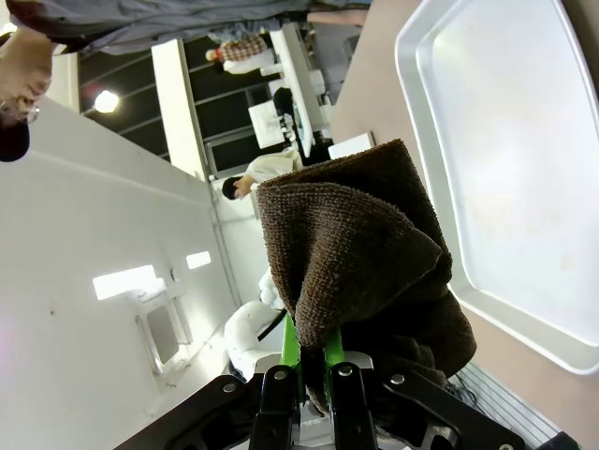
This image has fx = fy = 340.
<question>distance camera the folded dark brown cloth at <357, 253></question>
<answer>About 11.7 cm from the camera.</answer>
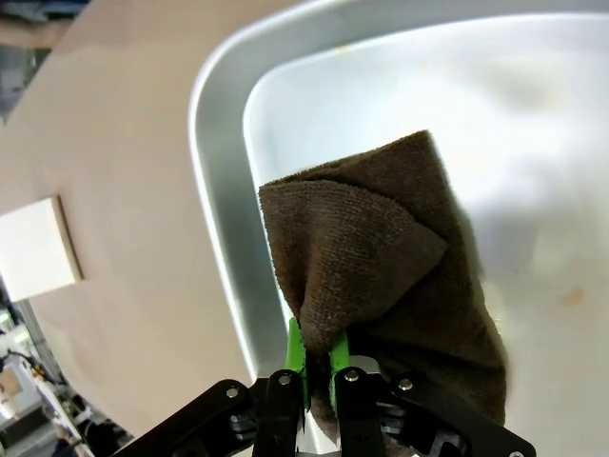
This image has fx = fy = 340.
<question>distance camera the cloth at <381, 257></question>
<answer>About 12.0 cm from the camera.</answer>
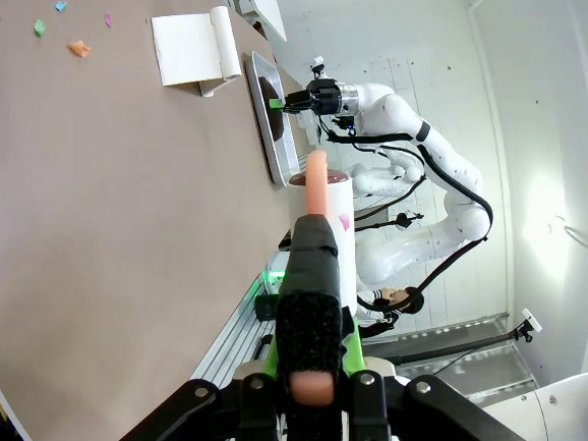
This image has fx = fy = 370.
<question>distance camera the table at <93, 223></question>
<answer>About 28.3 cm from the camera.</answer>
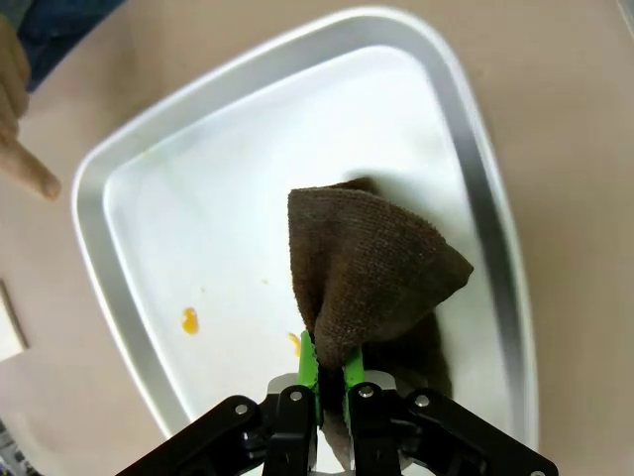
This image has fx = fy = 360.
<question>distance camera the spot at pixel <569, 424></question>
<answer>About 19.8 cm from the camera.</answer>
